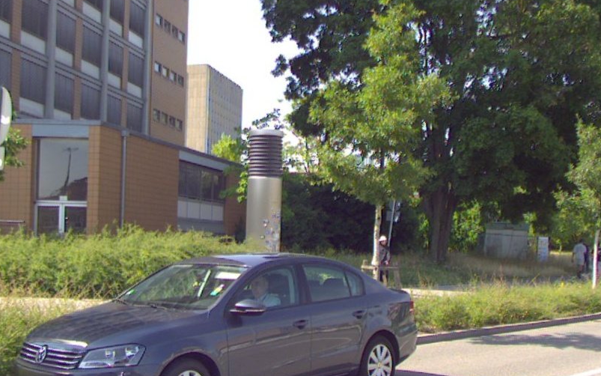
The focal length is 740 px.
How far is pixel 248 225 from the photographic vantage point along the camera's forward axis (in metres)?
20.1

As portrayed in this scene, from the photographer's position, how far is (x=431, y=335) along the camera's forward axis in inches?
509

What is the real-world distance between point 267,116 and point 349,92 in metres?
11.4

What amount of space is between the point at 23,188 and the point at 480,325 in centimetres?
1644

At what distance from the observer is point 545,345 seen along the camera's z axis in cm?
1266

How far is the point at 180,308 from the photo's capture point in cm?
640

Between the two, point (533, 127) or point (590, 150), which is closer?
point (590, 150)

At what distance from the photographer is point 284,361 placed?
22.2 feet

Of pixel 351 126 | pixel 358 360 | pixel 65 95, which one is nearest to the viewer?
pixel 358 360

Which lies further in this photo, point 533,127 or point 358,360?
point 533,127

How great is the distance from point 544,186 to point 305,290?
31531mm

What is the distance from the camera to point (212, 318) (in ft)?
20.6

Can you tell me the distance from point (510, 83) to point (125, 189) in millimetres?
17150

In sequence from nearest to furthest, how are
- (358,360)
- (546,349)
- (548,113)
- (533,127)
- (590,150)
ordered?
(358,360) → (546,349) → (590,150) → (533,127) → (548,113)

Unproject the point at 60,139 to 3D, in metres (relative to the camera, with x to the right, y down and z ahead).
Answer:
(-8.53, -1.67, 25.77)

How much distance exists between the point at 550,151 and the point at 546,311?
15.7 meters

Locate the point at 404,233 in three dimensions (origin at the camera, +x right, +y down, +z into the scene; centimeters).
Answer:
(614, 267, 4590)

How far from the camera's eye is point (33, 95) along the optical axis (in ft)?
136

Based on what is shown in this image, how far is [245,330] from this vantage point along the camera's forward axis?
21.1 feet

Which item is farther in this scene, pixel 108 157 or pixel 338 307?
pixel 108 157

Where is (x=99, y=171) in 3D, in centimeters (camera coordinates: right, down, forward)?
(-673, -54, 2431)

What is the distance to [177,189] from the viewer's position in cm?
3021

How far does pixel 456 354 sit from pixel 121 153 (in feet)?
56.6
